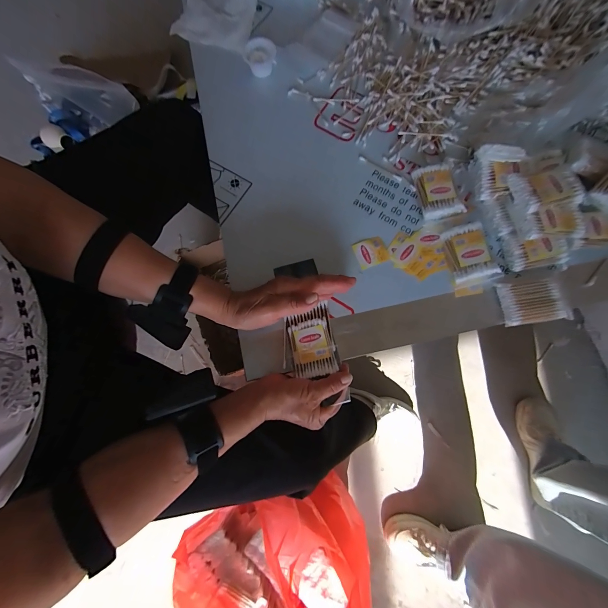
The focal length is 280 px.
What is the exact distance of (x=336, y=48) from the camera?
457 mm

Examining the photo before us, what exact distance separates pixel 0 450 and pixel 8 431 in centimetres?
1.1

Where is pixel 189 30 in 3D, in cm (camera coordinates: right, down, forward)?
(-20.1, -48.2, 48.5)

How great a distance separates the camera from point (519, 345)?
2.691 ft

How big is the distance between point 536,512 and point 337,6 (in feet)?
4.035

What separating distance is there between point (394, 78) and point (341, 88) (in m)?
0.083

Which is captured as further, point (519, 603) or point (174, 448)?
point (519, 603)

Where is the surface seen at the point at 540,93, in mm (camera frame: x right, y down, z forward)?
(344, -306, 401)

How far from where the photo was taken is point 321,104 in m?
0.446

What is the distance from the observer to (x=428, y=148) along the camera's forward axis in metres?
0.418

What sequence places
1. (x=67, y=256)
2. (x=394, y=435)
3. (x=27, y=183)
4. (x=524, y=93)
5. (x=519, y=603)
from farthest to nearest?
(x=394, y=435) > (x=519, y=603) > (x=524, y=93) > (x=67, y=256) > (x=27, y=183)

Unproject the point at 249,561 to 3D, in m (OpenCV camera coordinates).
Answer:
(-0.104, 0.487, 0.521)

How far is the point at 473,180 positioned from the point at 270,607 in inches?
31.40

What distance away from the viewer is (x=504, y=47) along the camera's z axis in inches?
16.35

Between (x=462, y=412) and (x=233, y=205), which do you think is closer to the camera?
(x=233, y=205)

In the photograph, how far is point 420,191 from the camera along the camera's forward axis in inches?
15.87

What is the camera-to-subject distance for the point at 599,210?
37.3 centimetres

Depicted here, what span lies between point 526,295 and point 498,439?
59.0 centimetres

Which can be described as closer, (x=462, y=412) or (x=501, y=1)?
(x=501, y=1)

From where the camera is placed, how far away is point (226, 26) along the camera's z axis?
0.480m

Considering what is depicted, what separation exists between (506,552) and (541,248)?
556 mm

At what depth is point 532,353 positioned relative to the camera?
2.629 feet

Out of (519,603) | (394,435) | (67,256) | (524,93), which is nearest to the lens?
(67,256)
